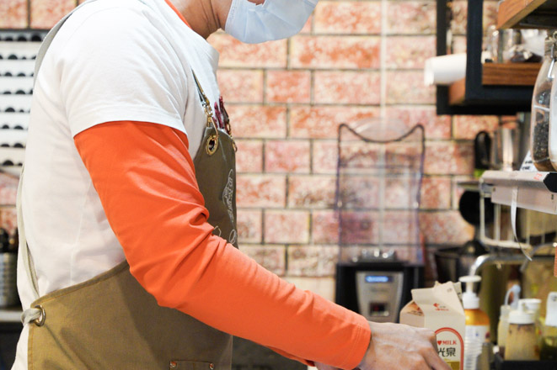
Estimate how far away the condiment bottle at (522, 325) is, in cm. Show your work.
Edge pixels: (523, 298), (521, 360)
Physical size ≈ 13.7 cm
Apparent size = √((523 − 521)² + (360 − 298)²) = 62 px
Focal length ≈ 920 px
Distance from the camera = focal length × physical size / apparent size = 920 × 13.7 / 62 = 203.3 cm
